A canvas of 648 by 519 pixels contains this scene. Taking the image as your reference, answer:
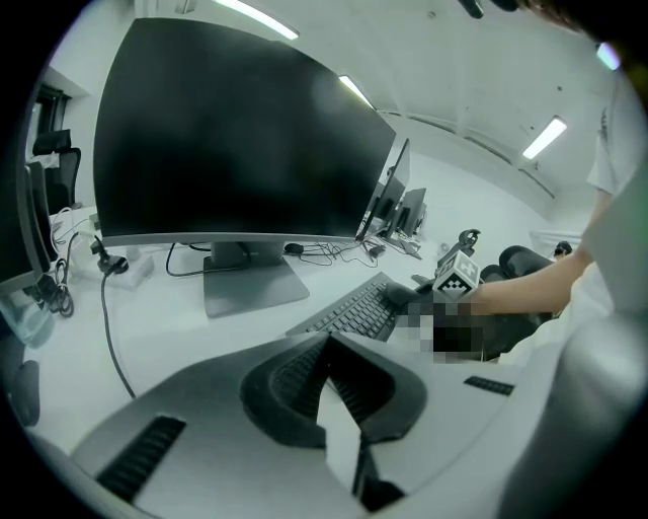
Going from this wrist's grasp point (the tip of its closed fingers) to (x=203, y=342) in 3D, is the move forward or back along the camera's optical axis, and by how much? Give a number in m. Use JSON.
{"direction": "forward", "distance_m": 0.064}

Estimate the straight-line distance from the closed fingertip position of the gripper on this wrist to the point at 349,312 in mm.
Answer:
215

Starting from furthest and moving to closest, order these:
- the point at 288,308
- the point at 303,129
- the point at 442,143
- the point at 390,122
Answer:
the point at 390,122, the point at 442,143, the point at 288,308, the point at 303,129

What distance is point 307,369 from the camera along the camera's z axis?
0.078m

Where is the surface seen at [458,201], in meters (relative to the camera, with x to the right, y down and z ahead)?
(2.778, -1.233, 2.533)

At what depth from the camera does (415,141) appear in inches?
111.62

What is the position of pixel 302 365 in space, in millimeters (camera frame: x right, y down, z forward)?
(-14, 59, 74)

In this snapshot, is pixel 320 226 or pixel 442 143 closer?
pixel 320 226

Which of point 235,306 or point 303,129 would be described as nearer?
point 303,129

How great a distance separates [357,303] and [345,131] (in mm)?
363

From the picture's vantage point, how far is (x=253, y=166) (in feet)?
0.636

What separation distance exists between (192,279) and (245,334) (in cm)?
17.5

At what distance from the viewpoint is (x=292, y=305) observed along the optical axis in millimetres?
307

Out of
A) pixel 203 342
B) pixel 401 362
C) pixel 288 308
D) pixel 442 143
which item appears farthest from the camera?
pixel 442 143

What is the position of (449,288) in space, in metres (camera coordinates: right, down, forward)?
(0.242, 0.058, 0.253)

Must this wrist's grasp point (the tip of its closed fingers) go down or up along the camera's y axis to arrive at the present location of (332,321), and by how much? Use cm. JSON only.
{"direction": "down", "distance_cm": 6.5}

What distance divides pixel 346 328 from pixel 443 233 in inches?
141.62

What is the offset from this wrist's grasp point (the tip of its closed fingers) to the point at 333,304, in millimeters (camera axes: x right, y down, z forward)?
(6, 43, 206)

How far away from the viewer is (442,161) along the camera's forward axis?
2.581 m

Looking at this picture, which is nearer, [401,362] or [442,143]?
[401,362]

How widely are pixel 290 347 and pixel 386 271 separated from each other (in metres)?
0.610

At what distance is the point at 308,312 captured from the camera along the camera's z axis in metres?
0.305

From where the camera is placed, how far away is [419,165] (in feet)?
9.475

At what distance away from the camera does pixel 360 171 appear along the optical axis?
0.315m

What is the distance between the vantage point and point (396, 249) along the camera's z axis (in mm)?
1020

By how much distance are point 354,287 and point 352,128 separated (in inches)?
15.57

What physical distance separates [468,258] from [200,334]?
0.509m
